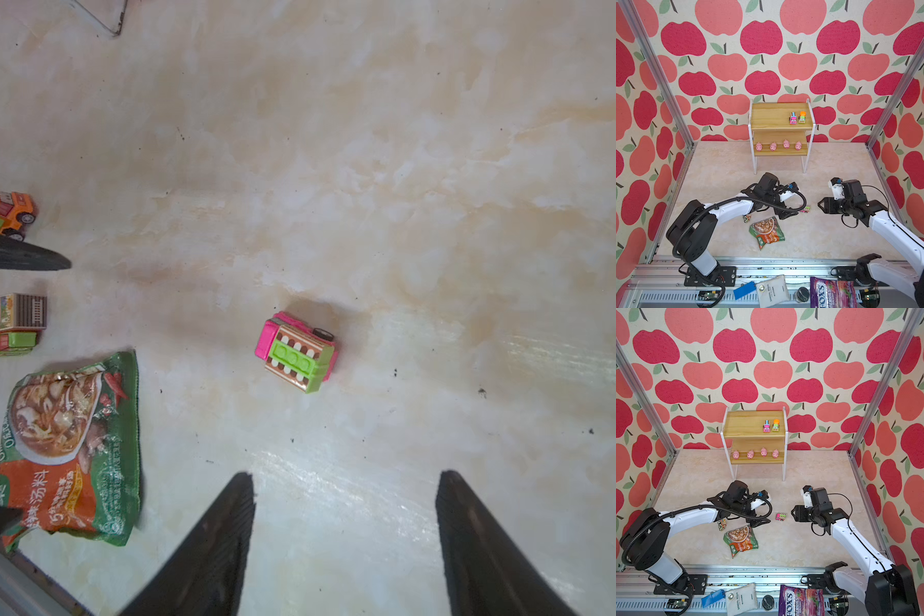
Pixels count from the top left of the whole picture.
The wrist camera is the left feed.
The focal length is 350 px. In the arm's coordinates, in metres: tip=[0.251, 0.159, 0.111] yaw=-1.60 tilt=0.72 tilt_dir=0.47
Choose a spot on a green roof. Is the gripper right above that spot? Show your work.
Green roof: pixel (297, 352)
Going straight down, the gripper lands at: (410, 419)
Offset right in the picture ≈ -0.052 m
Offset up in the picture ≈ 0.033 m
Picture right, in the arm's axes = (cos(yaw), sin(yaw)) = (cos(-1.60), sin(-1.60)) = (-0.029, -1.000)
Picture up, in the arm's axes = (-sin(yaw), cos(yaw)) = (1.000, -0.029)
Move = offset right · picture right + offset up · picture up = -0.052 · (-0.029, -1.000) + 0.033 · (1.000, -0.029) = (0.035, 0.051) m
New position = tip + move = (0.251, 0.159) + (0.035, 0.051) = (0.286, 0.210) m
Distance to move = √(0.035² + 0.051²) = 0.062 m
Lined up (within 0.02 m)? 0.062 ≥ 0.02, so no
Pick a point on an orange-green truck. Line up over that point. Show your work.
Orange-green truck: pixel (6, 214)
Going straight down, the gripper lands at: (410, 419)
Offset right in the picture ≈ -0.371 m
Offset up in the picture ≈ 0.152 m
Picture right, in the arm's axes = (cos(yaw), sin(yaw)) = (cos(-1.60), sin(-1.60)) = (-0.029, -1.000)
Picture up, in the arm's axes = (-sin(yaw), cos(yaw)) = (1.000, -0.029)
Move = offset right · picture right + offset up · picture up = -0.371 · (-0.029, -1.000) + 0.152 · (1.000, -0.029) = (0.163, 0.367) m
New position = tip + move = (0.251, 0.159) + (0.163, 0.367) = (0.414, 0.526) m
Distance to move = √(0.163² + 0.367²) = 0.402 m
Already lined up (within 0.02 m)? 0.402 ≥ 0.02, so no
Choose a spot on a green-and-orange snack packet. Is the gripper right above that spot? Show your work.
Green-and-orange snack packet: pixel (70, 453)
Going straight down, the gripper lands at: (410, 419)
Offset right in the picture ≈ -0.258 m
Offset up in the picture ≈ -0.039 m
Picture right, in the arm's axes = (cos(yaw), sin(yaw)) = (cos(-1.60), sin(-1.60)) = (-0.029, -1.000)
Picture up, in the arm's axes = (-sin(yaw), cos(yaw)) = (1.000, -0.029)
Move = offset right · picture right + offset up · picture up = -0.258 · (-0.029, -1.000) + (-0.039) · (1.000, -0.029) = (-0.032, 0.259) m
New position = tip + move = (0.251, 0.159) + (-0.032, 0.259) = (0.219, 0.418) m
Distance to move = √((-0.032)² + 0.259²) = 0.261 m
Lined up (within 0.02 m)? 0.261 ≥ 0.02, so no
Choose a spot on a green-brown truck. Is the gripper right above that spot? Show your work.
Green-brown truck: pixel (15, 325)
Going straight down, the gripper lands at: (410, 419)
Offset right in the picture ≈ -0.328 m
Offset up in the picture ≈ 0.053 m
Picture right, in the arm's axes = (cos(yaw), sin(yaw)) = (cos(-1.60), sin(-1.60)) = (-0.029, -1.000)
Picture up, in the arm's axes = (-sin(yaw), cos(yaw)) = (1.000, -0.029)
Move = offset right · picture right + offset up · picture up = -0.328 · (-0.029, -1.000) + 0.053 · (1.000, -0.029) = (0.063, 0.326) m
New position = tip + move = (0.251, 0.159) + (0.063, 0.326) = (0.314, 0.485) m
Distance to move = √(0.063² + 0.326²) = 0.332 m
Lined up (within 0.02 m)? 0.332 ≥ 0.02, so no
